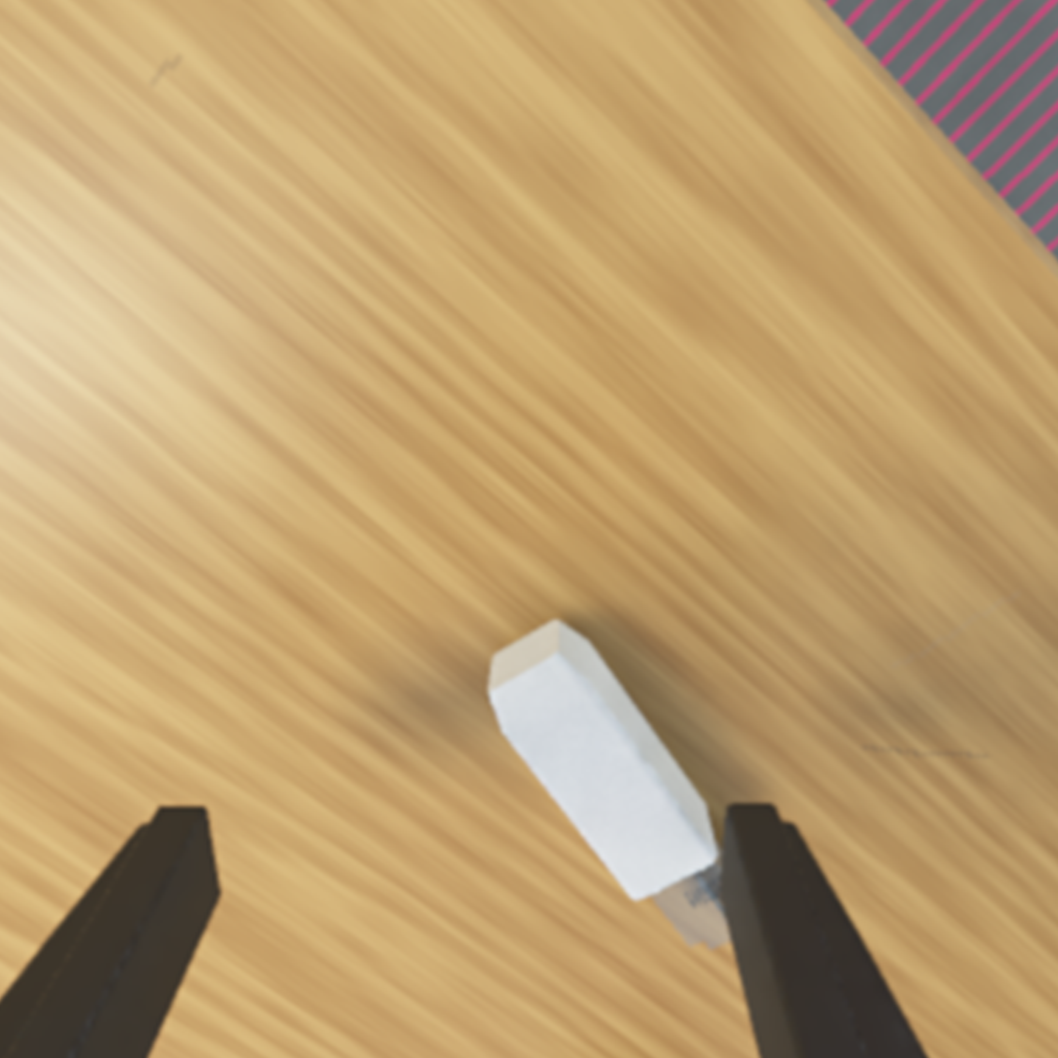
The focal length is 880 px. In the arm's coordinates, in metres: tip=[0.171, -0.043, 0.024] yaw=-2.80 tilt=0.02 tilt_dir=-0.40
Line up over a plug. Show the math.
Plug: pixel (610, 775)
Going straight down, the gripper lands at: (487, 715)
Error right in the picture ≈ 0.018 m
Error up in the picture ≈ -0.001 m
Picture right, in the arm's axes = (cos(yaw), sin(yaw)) = (cos(-2.80), sin(-2.80)) = (-0.942, -0.335)
Picture up, in the arm's axes = (-sin(yaw), cos(yaw)) = (0.335, -0.942)
Move = error right × picture right + error up × picture up = 0.018 × (-0.942, -0.335) + (-0.001) × (0.335, -0.942) = (-0.017, -0.005) m
Target = tip + move = (0.171, -0.043) + (-0.017, -0.005) = (0.154, -0.048) m
Length of the move = √((-0.017)² + (-0.005)²) = 0.018 m
Lined up before moving (within 0.02 m)? 0.018 < 0.02, so yes
